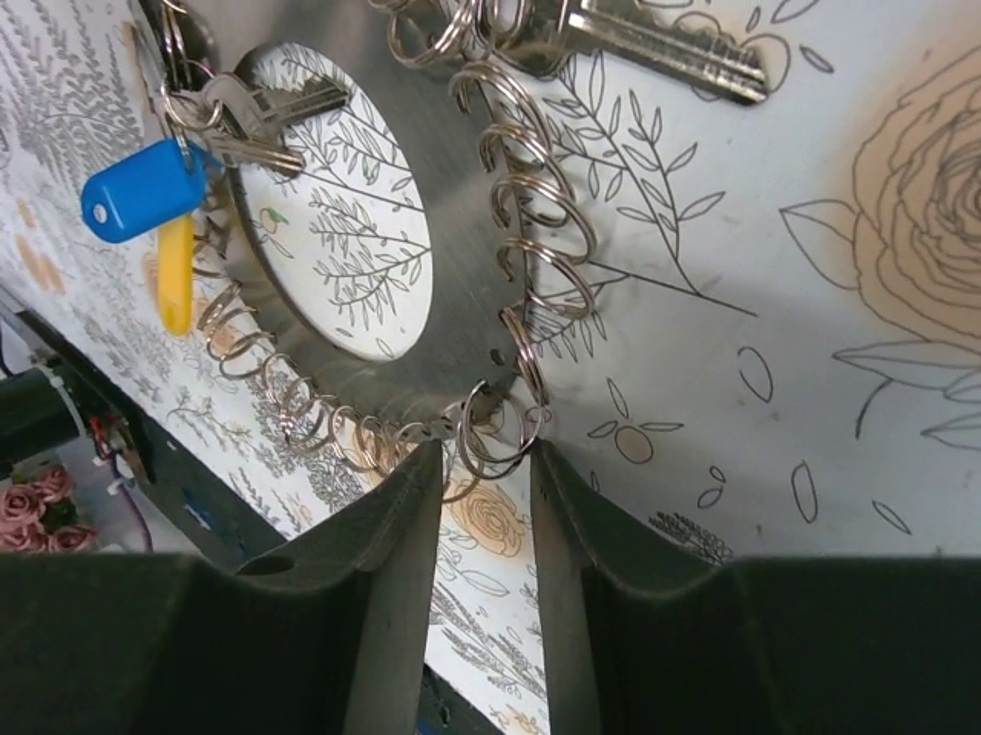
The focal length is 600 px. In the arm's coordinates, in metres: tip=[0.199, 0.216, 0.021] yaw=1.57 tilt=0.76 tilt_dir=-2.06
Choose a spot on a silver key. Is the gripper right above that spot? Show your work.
Silver key: at (563, 29)
Spot straight below the gripper: (508, 434)
Offset right in the image ≈ 0.012 m
Offset up in the image ≈ 0.091 m
Image right, in the arm's axes = (cos(yaw), sin(yaw)) = (cos(1.57), sin(1.57)) = (0.001, 1.000)
Image up, in the arm's axes = (-sin(yaw), cos(yaw)) = (-1.000, 0.001)
Move = offset right × image right + offset up × image up = 0.012 × (0.001, 1.000) + 0.091 × (-1.000, 0.001) = (-0.091, 0.012) m
New position = tip + move = (0.199, 0.216) + (-0.091, 0.012) = (0.108, 0.228) m
Distance to move = √((-0.091)² + 0.012²) = 0.092 m
Lined up (within 0.02 m)? 0.092 ≥ 0.02, so no
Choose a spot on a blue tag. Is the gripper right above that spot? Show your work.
Blue tag: at (144, 190)
Spot straight below the gripper: (508, 434)
Offset right in the image ≈ -0.120 m
Offset up in the image ≈ 0.049 m
Image right, in the arm's axes = (cos(yaw), sin(yaw)) = (cos(1.57), sin(1.57)) = (0.001, 1.000)
Image up, in the arm's axes = (-sin(yaw), cos(yaw)) = (-1.000, 0.001)
Move = offset right × image right + offset up × image up = -0.120 × (0.001, 1.000) + 0.049 × (-1.000, 0.001) = (-0.049, -0.120) m
New position = tip + move = (0.199, 0.216) + (-0.049, -0.120) = (0.150, 0.096) m
Distance to move = √((-0.049)² + (-0.120)²) = 0.130 m
Lined up (within 0.02 m)? 0.130 ≥ 0.02, so no
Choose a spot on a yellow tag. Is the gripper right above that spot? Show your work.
Yellow tag: at (175, 236)
Spot straight below the gripper: (508, 434)
Offset right in the image ≈ -0.122 m
Offset up in the image ≈ 0.032 m
Image right, in the arm's axes = (cos(yaw), sin(yaw)) = (cos(1.57), sin(1.57)) = (0.001, 1.000)
Image up, in the arm's axes = (-sin(yaw), cos(yaw)) = (-1.000, 0.001)
Move = offset right × image right + offset up × image up = -0.122 × (0.001, 1.000) + 0.032 × (-1.000, 0.001) = (-0.032, -0.122) m
New position = tip + move = (0.199, 0.216) + (-0.032, -0.122) = (0.167, 0.094) m
Distance to move = √((-0.032)² + (-0.122)²) = 0.126 m
Lined up (within 0.02 m)? 0.126 ≥ 0.02, so no
